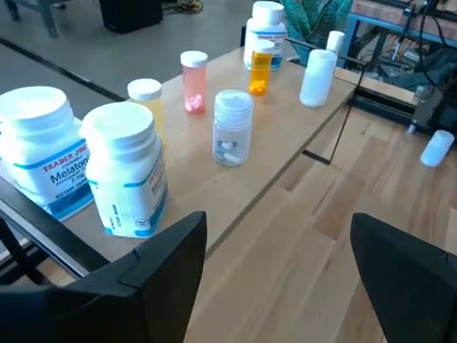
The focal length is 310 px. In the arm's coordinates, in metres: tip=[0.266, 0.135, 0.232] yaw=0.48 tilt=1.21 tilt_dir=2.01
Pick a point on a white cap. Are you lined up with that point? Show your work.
White cap: at (144, 87)
Going straight down, the gripper lands: below the picture
Gap right in the picture ≈ -0.101 m
Gap up in the picture ≈ 0.168 m
Picture right, in the arm's axes = (cos(yaw), sin(yaw)) = (cos(0.48), sin(0.48)) = (0.887, 0.462)
Picture up, in the arm's axes = (-sin(yaw), cos(yaw)) = (-0.462, 0.887)
Move = gap right × picture right + gap up × picture up = -0.101 × (0.887, 0.462) + 0.168 × (-0.462, 0.887) = (-0.167, 0.102) m
Target = tip + move = (0.266, 0.135) + (-0.167, 0.102) = (0.099, 0.237) m
Distance to move = √((-0.167)² + 0.102²) = 0.196 m
Lined up (within 0.02 m)? 0.196 ≥ 0.02, so no
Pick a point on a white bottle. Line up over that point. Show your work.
White bottle: at (125, 171)
Going straight down, the gripper lands: below the picture
Gap right in the picture ≈ -0.084 m
Gap up in the picture ≈ 0.068 m
Picture right, in the arm's axes = (cos(yaw), sin(yaw)) = (cos(0.48), sin(0.48)) = (0.887, 0.462)
Picture up, in the arm's axes = (-sin(yaw), cos(yaw)) = (-0.462, 0.887)
Move = gap right × picture right + gap up × picture up = -0.084 × (0.887, 0.462) + 0.068 × (-0.462, 0.887) = (-0.106, 0.022) m
Target = tip + move = (0.266, 0.135) + (-0.106, 0.022) = (0.160, 0.157) m
Distance to move = √((-0.106)² + 0.022²) = 0.108 m
Already lined up (within 0.02 m)? 0.108 ≥ 0.02, so no
